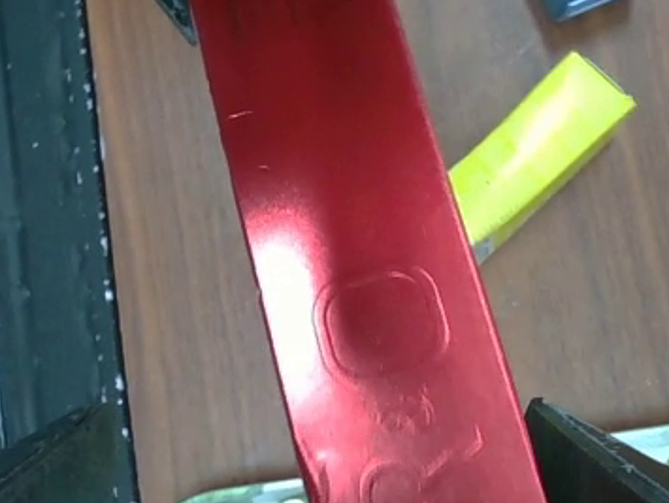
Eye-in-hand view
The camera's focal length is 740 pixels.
The spot at x=8, y=356 sits 35 centimetres from the camera.
For the spot at x=0, y=146 versus the spot at x=419, y=394, the deeper object is the spot at x=0, y=146.
The segment joining the spot at x=0, y=146 and the spot at x=419, y=394 has a length of 30 centimetres.
Relative to the camera, the spot at x=583, y=334 sits at a depth of 32 centimetres.
The photo places the spot at x=654, y=110 at a depth of 33 centimetres.
Straight-line distance, the spot at x=8, y=356 to the spot at x=494, y=63: 26 centimetres.
Measured from the camera, the spot at x=494, y=63 is 34 centimetres away.
From the spot at x=6, y=125 to the spot at x=654, y=110 it is 30 centimetres.
